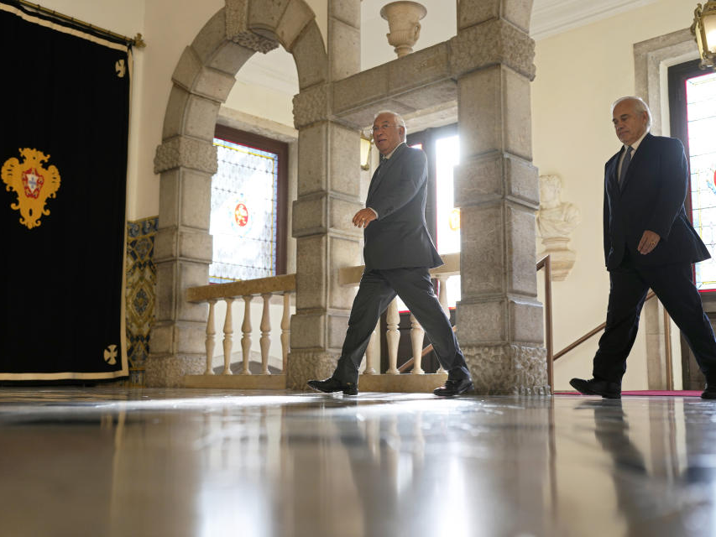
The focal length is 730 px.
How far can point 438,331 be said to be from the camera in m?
3.71

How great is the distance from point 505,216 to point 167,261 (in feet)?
13.1

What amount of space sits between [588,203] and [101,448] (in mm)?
8182

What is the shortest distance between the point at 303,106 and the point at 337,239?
1.12m

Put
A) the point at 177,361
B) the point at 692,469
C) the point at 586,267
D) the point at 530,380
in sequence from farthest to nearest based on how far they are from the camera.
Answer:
the point at 586,267, the point at 177,361, the point at 530,380, the point at 692,469

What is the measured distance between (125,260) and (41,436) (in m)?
6.82

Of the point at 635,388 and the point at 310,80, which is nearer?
the point at 310,80

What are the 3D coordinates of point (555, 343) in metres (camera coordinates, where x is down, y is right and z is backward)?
(0.89, 2.32, -8.57)

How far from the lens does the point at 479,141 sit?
4.44 m

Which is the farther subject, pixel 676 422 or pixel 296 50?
pixel 296 50

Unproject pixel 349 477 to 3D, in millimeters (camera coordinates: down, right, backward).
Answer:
(165, -7, -576)

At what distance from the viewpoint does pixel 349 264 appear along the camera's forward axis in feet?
18.3

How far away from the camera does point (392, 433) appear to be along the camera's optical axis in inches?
44.7

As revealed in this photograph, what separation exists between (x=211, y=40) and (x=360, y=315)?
13.5 feet

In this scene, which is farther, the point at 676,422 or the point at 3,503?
the point at 676,422

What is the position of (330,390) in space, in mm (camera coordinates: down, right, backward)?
(623, -141, -3727)

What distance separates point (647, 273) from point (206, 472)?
3.12 m

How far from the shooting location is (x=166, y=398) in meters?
3.04

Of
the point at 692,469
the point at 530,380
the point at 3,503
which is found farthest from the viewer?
the point at 530,380

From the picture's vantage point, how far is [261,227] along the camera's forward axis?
10.9 m

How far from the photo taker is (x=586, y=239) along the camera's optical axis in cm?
841

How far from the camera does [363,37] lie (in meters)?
9.62

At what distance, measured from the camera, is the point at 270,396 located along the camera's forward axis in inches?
134
